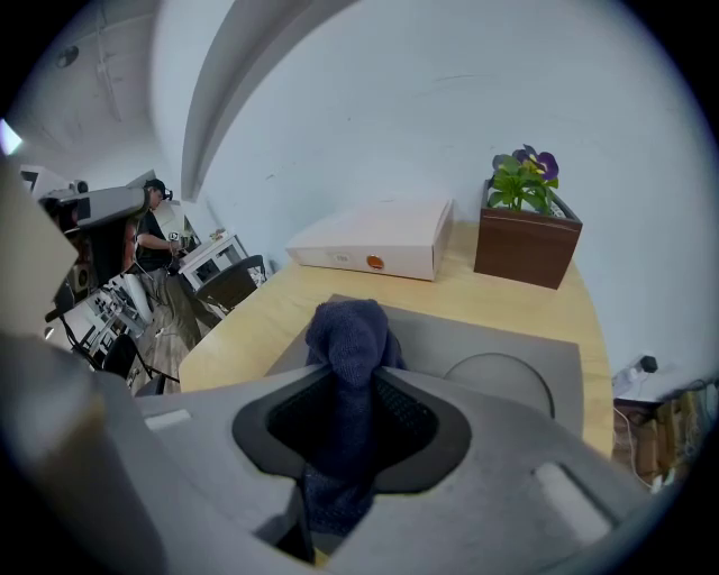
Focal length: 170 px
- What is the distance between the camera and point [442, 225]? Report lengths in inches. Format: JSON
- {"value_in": 9.1}
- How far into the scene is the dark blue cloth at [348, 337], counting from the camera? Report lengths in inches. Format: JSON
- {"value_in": 3.9}
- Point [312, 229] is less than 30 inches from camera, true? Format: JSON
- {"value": true}
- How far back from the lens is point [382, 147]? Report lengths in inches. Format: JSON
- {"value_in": 13.5}
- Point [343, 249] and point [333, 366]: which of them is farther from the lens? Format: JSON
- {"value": "point [343, 249]"}
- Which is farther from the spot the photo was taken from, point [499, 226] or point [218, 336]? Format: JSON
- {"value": "point [218, 336]"}
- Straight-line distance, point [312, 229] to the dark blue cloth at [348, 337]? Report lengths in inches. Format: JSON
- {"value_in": 14.0}
